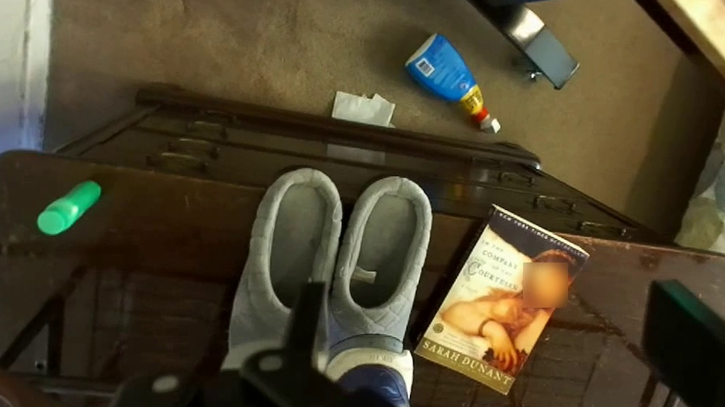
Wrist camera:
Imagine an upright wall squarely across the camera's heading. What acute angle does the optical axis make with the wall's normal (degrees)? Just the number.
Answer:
71
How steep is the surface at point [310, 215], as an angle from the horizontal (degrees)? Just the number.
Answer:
1
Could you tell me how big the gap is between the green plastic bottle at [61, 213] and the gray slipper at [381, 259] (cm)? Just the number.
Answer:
25.0
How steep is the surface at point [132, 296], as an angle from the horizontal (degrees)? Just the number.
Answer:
0
